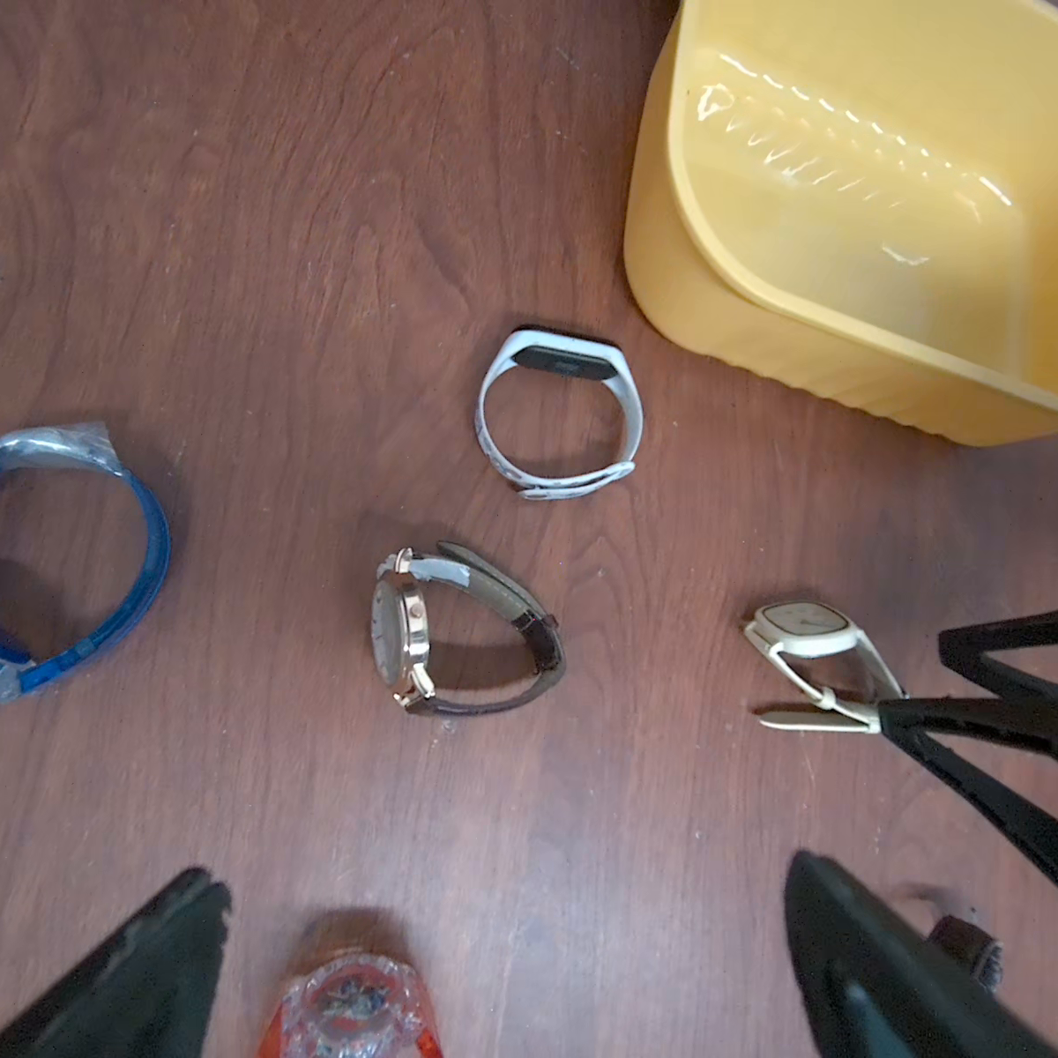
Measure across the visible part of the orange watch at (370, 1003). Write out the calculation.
Real size ≈ 4.7 cm
Opposite edges: (278, 1003), (430, 1003)
Size in the image = 430 - 278 = 152 px
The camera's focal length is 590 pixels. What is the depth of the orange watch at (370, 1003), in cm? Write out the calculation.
Depth = focal length × real size / size in the image = 590 × 4.7 / 152 = 18.2 cm
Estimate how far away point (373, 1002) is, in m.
0.18
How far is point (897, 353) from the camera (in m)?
0.21
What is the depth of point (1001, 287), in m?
0.31
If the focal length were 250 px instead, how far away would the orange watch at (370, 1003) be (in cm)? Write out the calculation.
Depth = focal length × real size / size in the image = 250 × 4.7 / 152 = 7.7 cm
